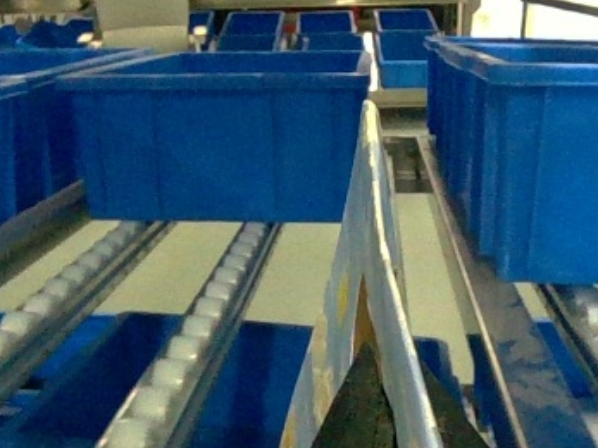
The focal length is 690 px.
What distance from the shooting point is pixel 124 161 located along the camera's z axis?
31.32 inches

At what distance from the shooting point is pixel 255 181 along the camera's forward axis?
78.3cm

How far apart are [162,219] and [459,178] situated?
1.122ft

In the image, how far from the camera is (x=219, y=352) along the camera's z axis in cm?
55.9

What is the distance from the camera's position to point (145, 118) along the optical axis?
0.775 meters

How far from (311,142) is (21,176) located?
31.2 cm

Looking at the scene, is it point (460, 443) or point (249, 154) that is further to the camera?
point (249, 154)

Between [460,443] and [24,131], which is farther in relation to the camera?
[24,131]

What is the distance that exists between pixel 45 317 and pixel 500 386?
38.5 cm

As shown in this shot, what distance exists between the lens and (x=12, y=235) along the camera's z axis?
0.696 m

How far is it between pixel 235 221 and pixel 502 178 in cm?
38.4

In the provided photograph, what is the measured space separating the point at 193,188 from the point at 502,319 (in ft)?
1.334

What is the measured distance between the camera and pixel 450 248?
0.649 m

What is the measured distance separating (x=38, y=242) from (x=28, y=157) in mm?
98

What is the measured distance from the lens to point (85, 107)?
0.788m

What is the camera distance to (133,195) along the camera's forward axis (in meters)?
0.802

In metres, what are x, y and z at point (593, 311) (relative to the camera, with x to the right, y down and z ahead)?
(0.221, 0.065, 0.512)

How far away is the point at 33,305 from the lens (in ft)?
2.051

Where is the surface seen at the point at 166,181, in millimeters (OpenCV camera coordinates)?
(-150, -48, 793)

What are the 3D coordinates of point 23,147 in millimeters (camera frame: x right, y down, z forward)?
(-296, -83, 751)
